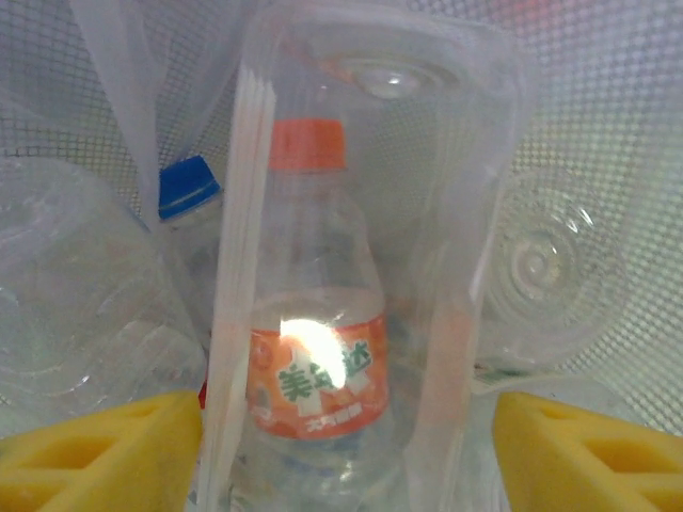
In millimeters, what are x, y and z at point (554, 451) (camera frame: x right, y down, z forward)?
(49, 45, 95)

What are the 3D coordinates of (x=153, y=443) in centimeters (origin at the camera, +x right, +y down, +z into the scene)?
(-4.7, 4.6, 10.3)

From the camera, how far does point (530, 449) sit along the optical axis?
0.342ft

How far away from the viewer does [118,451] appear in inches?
3.58

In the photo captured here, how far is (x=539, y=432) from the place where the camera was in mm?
101

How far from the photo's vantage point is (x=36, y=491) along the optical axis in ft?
0.24

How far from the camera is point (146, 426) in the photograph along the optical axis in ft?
0.34

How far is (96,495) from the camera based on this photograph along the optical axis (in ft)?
0.26

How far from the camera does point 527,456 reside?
0.11m

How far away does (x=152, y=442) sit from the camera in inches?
4.03

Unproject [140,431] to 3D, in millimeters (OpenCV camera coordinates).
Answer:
(-49, 43, 101)

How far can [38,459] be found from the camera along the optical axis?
0.09 meters
